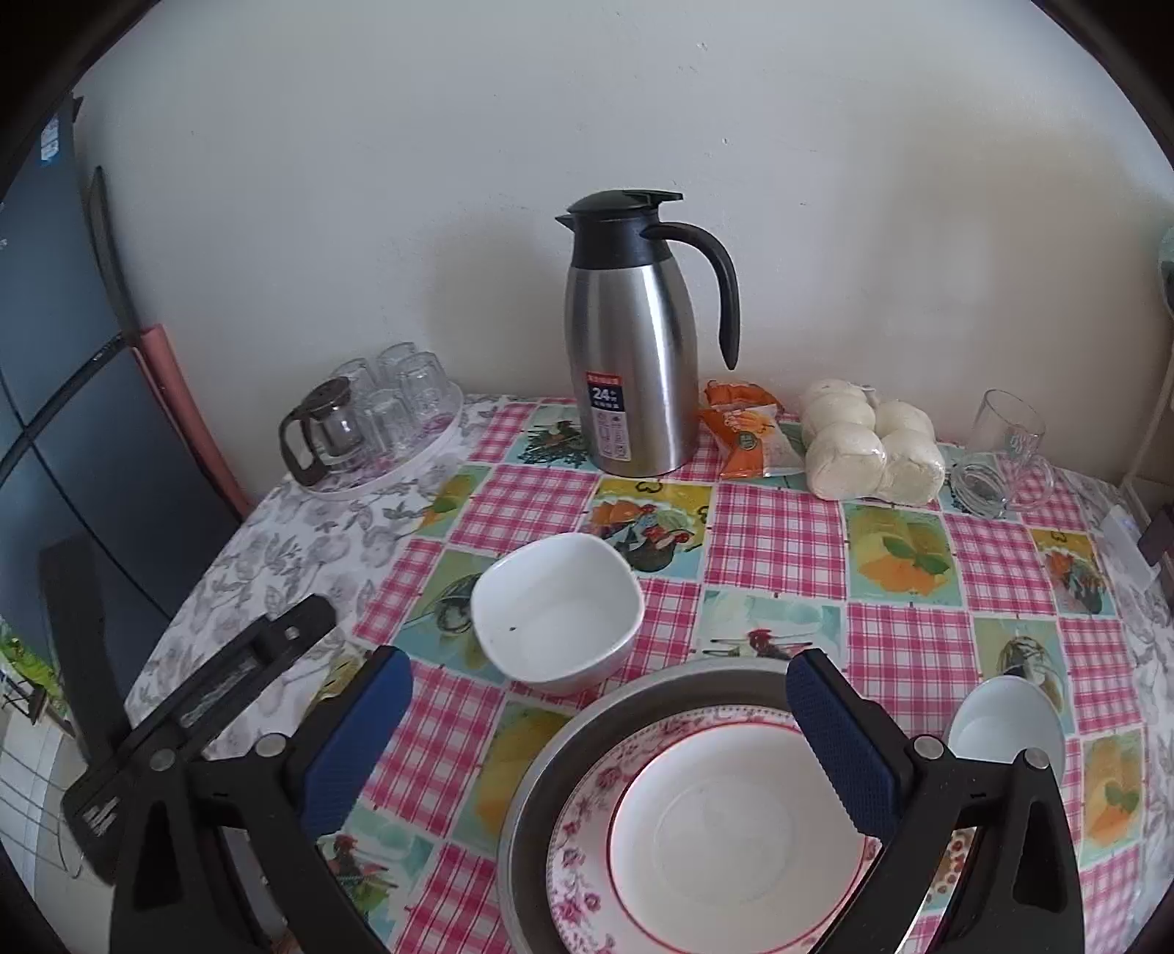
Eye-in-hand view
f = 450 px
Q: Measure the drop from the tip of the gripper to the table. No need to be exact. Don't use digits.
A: Seven inches
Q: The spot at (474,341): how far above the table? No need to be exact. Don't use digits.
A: Three inches
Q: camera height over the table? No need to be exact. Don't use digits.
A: Twelve inches
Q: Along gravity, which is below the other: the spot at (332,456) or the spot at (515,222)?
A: The spot at (332,456)
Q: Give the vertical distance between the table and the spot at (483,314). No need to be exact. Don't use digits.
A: Five inches
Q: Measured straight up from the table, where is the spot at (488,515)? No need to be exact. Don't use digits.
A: Zero inches
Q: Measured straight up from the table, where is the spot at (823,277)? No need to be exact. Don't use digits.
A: Seven inches
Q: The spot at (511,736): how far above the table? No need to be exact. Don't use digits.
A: Zero inches
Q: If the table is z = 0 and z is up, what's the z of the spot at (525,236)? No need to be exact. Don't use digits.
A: Nine inches
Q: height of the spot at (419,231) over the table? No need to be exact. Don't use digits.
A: Ten inches
